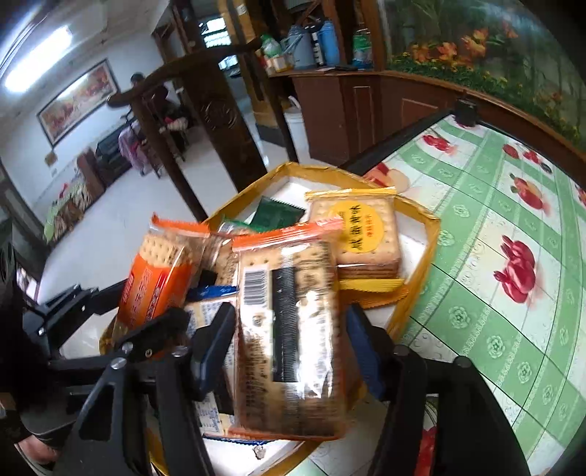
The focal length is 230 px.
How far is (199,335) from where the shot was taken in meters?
0.086

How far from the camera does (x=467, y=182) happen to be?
239 millimetres

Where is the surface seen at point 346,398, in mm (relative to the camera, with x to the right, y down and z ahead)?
(27, 71, 87)

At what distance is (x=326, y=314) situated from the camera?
0.106 metres

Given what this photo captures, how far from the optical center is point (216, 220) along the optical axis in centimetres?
21.6

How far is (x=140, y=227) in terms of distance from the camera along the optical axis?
174.7 cm

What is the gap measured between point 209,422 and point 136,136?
9.453 ft

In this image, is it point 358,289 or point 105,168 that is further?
point 105,168

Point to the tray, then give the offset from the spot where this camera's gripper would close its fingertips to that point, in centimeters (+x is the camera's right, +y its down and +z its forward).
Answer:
[432, 234], offset (11.7, -4.7, 3.1)

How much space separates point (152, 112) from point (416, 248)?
2.772 m

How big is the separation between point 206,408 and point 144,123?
0.513 meters

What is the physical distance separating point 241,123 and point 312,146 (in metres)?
1.244

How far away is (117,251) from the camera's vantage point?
5.287 ft

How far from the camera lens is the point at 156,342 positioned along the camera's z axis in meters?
0.105

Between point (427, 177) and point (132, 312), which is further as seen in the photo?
point (427, 177)

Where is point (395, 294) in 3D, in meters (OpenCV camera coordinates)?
(0.074, 0.033, 0.145)

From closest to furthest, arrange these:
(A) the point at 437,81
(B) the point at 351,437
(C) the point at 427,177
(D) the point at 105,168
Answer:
(B) the point at 351,437 < (C) the point at 427,177 < (A) the point at 437,81 < (D) the point at 105,168

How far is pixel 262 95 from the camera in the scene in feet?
5.567
